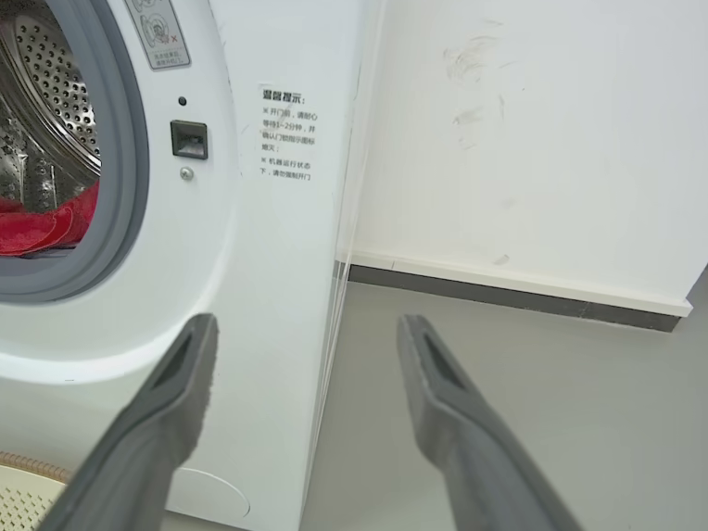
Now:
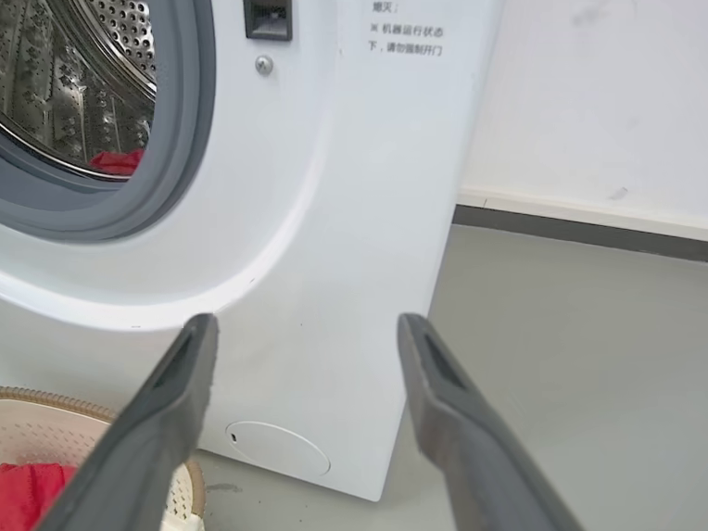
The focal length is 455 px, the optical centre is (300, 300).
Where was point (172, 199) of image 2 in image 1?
[109, 269]
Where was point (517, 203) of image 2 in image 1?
[421, 266]
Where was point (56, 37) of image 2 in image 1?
out of view
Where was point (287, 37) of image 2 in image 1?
[204, 157]
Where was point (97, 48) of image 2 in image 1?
[40, 121]
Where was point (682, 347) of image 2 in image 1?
[558, 390]
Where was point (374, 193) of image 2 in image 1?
[272, 271]
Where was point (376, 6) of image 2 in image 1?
[264, 146]
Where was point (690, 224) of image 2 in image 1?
[561, 285]
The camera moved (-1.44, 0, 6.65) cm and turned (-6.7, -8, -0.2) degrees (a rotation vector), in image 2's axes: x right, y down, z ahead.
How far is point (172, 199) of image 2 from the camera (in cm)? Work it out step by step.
Match in image 1: (109, 269)
Lens distortion: small
Corrected for the turn = (109, 269) rotated by (6.7, 8, 0.2) degrees = (178, 217)
Parallax in y = 217 - 199 = 18 px
Pixels from centre = 217 - 300 = -83 px
Depth = (focal length * move down - pixels from centre * move ahead) / parallax = (455 * 0 - (-83) * 6.65) / 18 = (0 - (-551.95)) / 18 = 551.95 / 18 = 30.7 cm
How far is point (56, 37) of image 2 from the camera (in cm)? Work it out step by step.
Match in image 1: out of view, so can't triangulate
Depth by eye: about 57.0 cm
